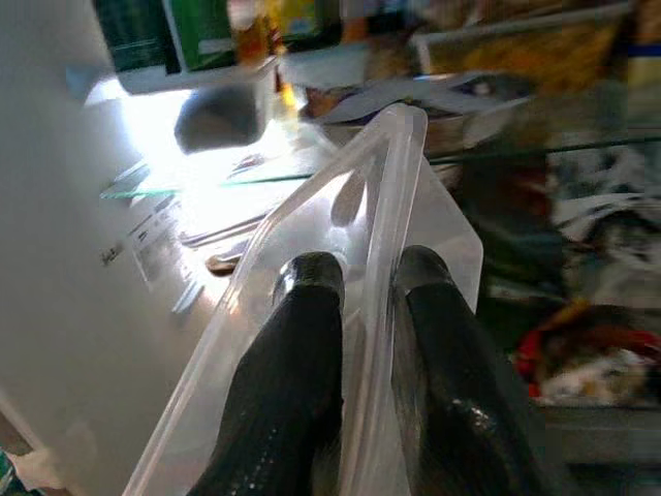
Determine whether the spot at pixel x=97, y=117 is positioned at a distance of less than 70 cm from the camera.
yes
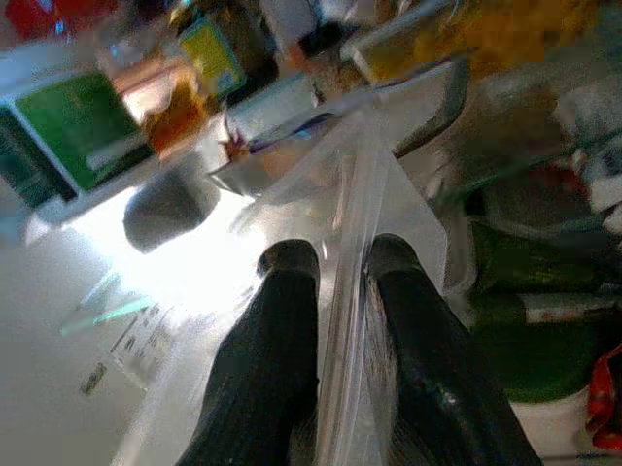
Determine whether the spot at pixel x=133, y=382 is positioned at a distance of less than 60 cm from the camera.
yes
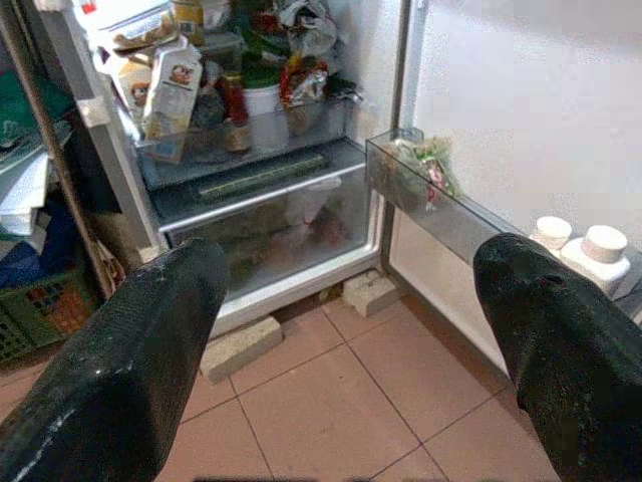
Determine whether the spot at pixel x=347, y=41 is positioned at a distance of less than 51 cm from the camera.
no
